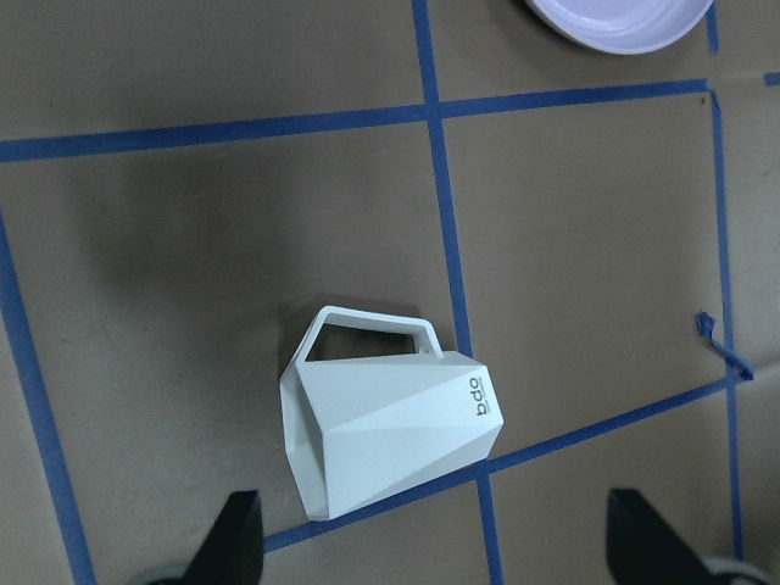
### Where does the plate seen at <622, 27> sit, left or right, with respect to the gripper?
I'm going with right.

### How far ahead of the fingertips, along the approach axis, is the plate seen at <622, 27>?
24.4 cm in the pointing direction.

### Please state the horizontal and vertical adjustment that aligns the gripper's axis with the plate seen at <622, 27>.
You'd move 14.3 cm to the right and 21.5 cm up.

